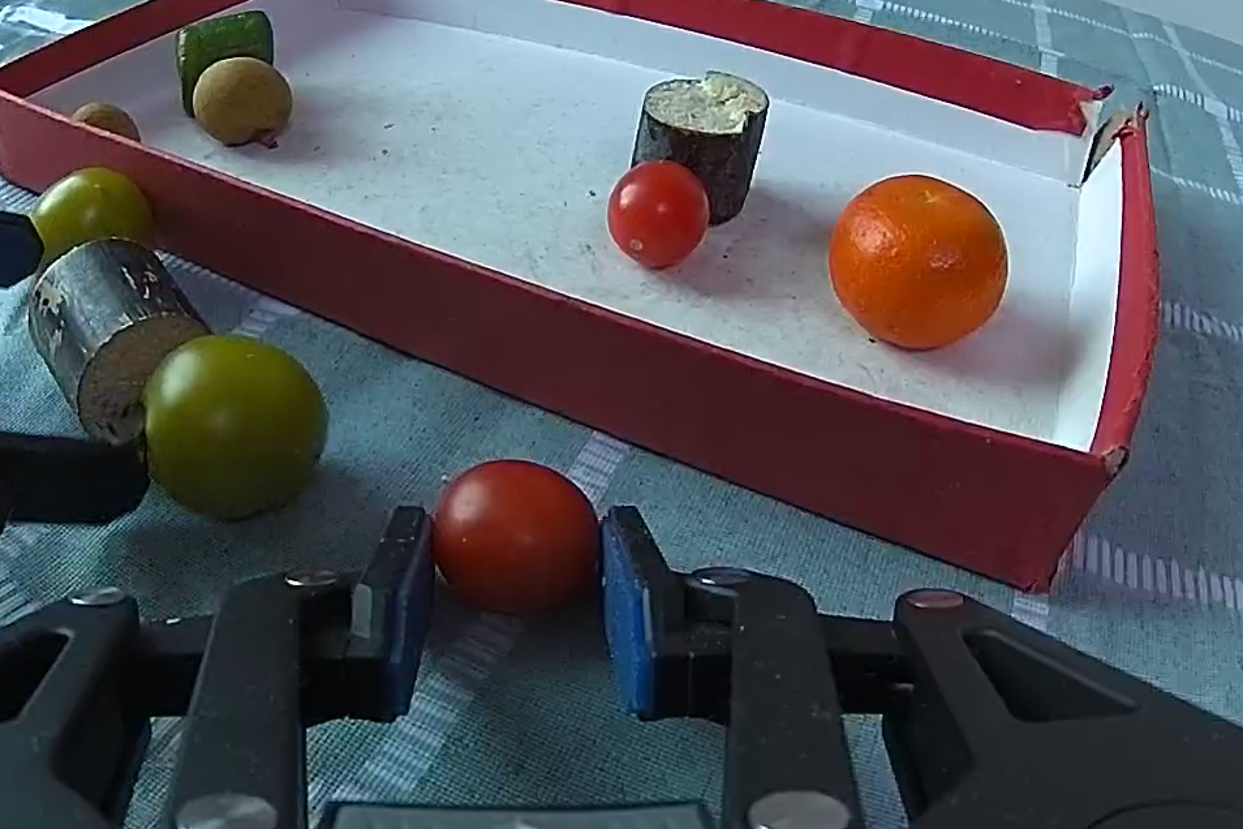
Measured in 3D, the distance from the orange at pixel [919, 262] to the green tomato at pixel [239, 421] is one hundred forty-seven millimetres.
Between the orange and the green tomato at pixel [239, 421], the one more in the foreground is the green tomato.
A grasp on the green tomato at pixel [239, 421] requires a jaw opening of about thirty-three millimetres.
